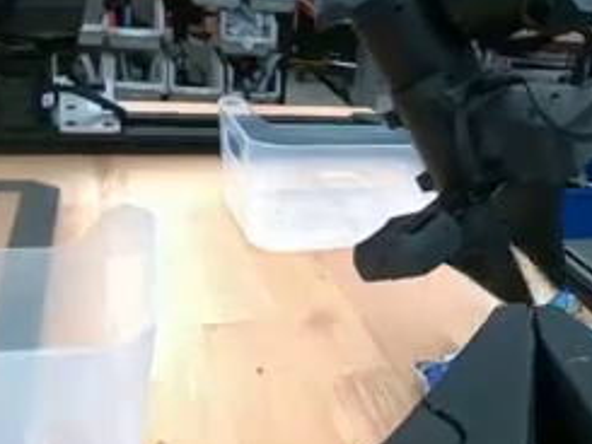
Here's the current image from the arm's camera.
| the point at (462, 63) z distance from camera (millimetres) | 389 |
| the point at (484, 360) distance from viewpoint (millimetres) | 82 |
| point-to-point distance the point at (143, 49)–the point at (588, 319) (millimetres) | 1943 |
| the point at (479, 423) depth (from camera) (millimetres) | 68 |
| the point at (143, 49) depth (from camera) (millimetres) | 2262 |
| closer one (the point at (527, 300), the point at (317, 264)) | point at (527, 300) |
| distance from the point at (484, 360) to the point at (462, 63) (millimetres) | 328 |
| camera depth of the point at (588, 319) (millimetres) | 494 |
